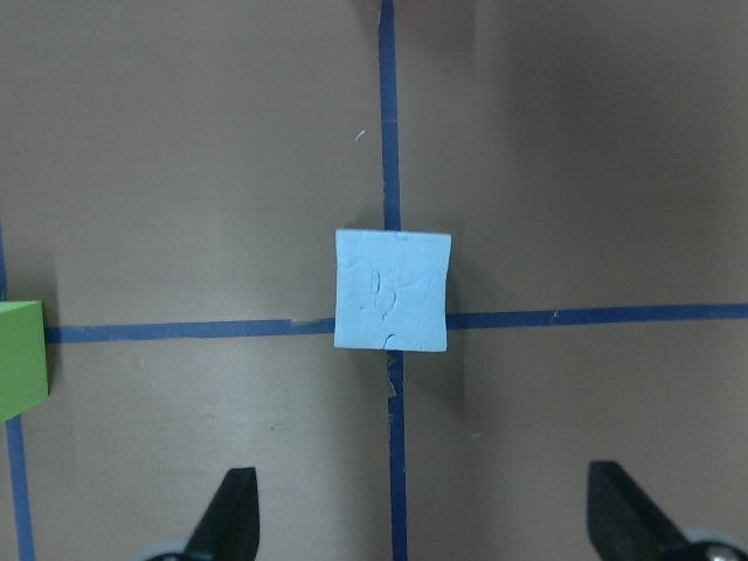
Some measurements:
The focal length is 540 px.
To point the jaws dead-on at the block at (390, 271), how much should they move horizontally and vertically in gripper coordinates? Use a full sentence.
Move the gripper 0.006 meters to the left and 0.050 meters up.
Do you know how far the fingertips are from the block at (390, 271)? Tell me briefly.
That's about 0.130 meters.
